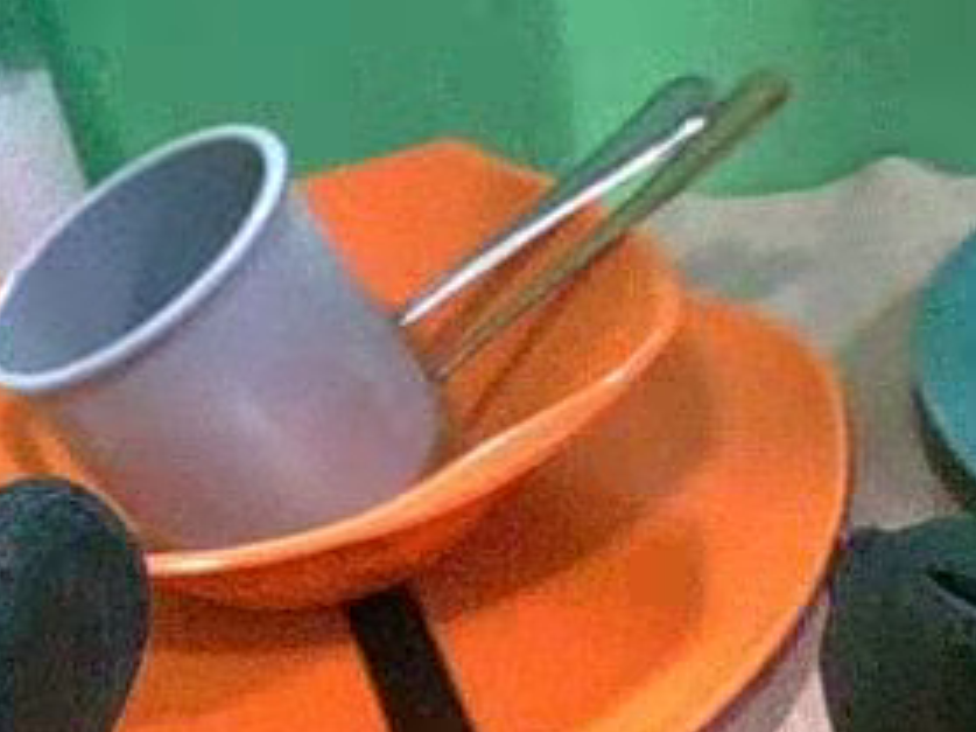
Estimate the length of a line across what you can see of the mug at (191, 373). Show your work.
True span ≈ 6.9 cm
Opposite edges: (70, 450), (352, 273)
Span in the image = √((352 - 70)² + (450 - 273)²) = 333 px
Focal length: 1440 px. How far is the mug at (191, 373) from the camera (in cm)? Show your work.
Distance = focal length × true span / span in the image = 1440 × 6.9 / 333 = 29.8 cm
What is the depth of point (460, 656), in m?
0.30
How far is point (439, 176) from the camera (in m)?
0.39
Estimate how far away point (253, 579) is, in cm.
28.7
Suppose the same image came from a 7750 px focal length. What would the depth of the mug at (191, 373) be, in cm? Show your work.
Distance = focal length × true span / span in the image = 7750 × 6.9 / 333 = 160.6 cm
